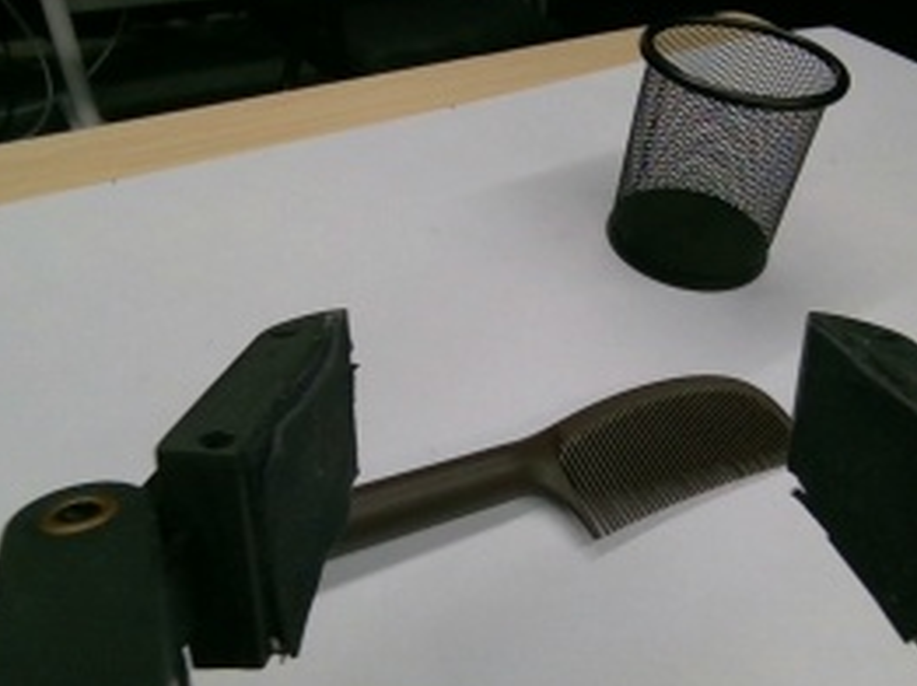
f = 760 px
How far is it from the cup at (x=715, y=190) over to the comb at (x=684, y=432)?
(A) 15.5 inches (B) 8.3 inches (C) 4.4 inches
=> C
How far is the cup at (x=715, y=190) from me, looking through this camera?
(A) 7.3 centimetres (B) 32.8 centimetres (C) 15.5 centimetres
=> B
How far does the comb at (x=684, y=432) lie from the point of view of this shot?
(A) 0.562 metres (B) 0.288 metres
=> B
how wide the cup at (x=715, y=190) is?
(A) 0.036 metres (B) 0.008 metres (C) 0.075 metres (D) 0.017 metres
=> C
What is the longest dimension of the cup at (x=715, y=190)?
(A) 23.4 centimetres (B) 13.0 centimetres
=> B
